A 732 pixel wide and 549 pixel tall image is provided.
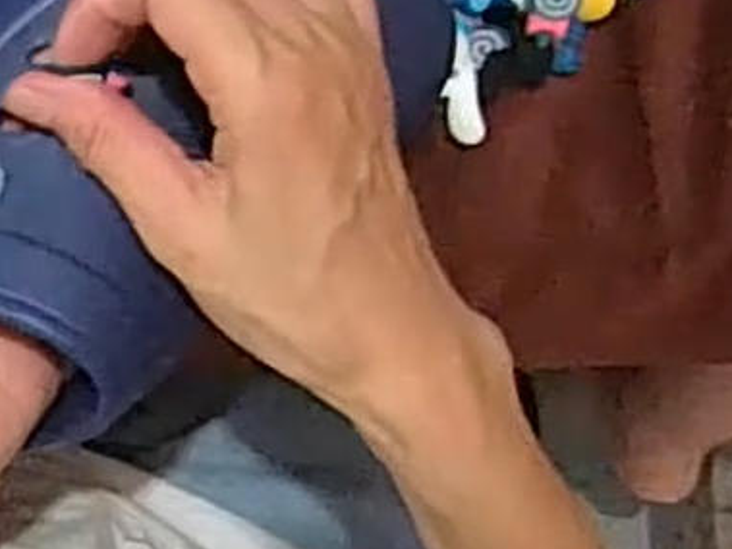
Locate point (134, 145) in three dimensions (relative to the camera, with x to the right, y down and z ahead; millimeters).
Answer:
(-57, -32, 337)

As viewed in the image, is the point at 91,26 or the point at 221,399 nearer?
the point at 91,26

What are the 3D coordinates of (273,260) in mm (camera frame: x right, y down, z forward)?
(-22, -3, 328)

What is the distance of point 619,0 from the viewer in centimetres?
49.8

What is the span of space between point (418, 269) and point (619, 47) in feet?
0.627

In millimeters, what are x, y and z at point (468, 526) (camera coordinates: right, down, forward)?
(24, 61, 353)

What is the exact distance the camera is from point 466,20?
0.473m

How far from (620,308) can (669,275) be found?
0.067ft

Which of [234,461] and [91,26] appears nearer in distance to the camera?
[91,26]

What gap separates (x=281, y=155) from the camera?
0.320 meters

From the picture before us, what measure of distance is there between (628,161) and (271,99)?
0.713 feet

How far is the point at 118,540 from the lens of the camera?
0.484 metres

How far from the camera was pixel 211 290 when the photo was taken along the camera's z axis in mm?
336

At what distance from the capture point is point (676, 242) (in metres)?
0.510

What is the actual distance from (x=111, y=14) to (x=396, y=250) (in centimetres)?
8.9

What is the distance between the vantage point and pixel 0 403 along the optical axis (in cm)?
35.5

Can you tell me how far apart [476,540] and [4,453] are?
0.397ft

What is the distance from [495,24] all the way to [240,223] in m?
0.180

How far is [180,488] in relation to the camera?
551mm

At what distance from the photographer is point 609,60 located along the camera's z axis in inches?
19.64
